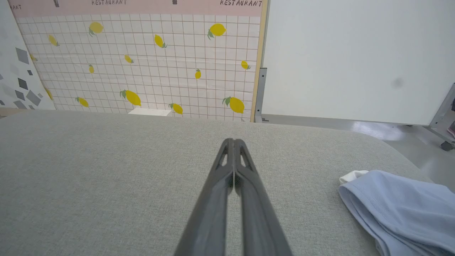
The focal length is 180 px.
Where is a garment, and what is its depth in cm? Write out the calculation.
Position in the image: (354, 174)
Opposite edges: (339, 181), (363, 170)
Span in the image = √((363 − 339)² + (181 − 170)²) = 26 px
Real span ≈ 4.0 cm
Distance = focal length × real span ÷ span in the image = 180 × 4.0 ÷ 26 = 27.7 cm
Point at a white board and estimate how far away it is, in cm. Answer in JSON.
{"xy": [359, 55], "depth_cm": 92.2}
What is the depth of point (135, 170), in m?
0.284
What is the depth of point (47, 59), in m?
0.935
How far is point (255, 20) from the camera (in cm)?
75.9
